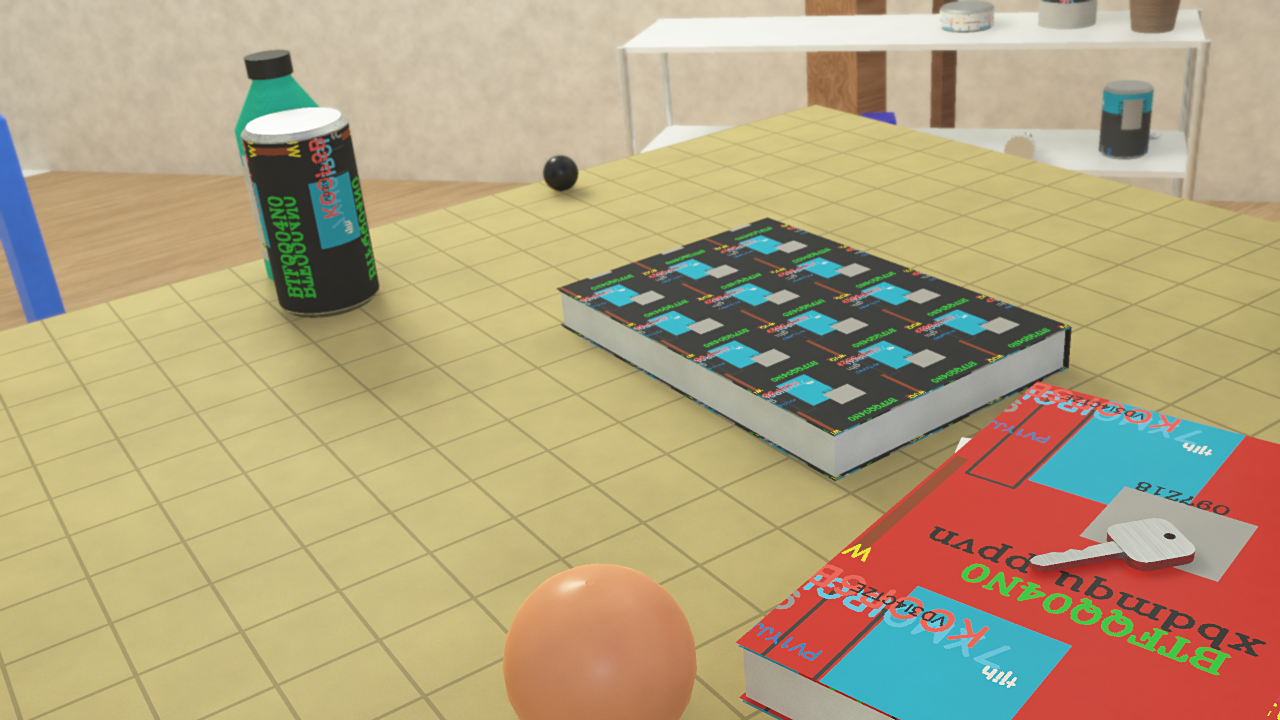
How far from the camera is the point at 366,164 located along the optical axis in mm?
4291

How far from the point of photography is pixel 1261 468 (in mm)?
487

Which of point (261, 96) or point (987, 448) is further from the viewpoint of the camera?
point (261, 96)

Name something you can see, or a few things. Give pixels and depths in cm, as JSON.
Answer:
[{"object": "key", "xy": [1129, 546], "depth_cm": 44.3}, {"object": "book", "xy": [814, 341], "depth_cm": 66.7}]

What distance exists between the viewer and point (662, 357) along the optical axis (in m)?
0.687

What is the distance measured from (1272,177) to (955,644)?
11.282 feet

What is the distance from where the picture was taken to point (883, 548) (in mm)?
461

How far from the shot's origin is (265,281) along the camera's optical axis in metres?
0.883

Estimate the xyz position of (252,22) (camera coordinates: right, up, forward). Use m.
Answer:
(-1.282, 1.116, 4.186)

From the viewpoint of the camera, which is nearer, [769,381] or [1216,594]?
[1216,594]

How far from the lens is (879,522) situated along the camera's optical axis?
0.476 metres

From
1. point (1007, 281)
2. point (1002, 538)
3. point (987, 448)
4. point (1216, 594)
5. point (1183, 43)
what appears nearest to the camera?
point (1216, 594)

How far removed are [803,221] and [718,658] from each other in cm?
47.7

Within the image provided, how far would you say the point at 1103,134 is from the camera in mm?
2006

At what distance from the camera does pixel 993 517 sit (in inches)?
18.60

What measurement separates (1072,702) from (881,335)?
12.13 inches

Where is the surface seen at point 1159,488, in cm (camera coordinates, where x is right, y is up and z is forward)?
(19.7, -4.9, 48.1)

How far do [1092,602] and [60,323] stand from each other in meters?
0.692
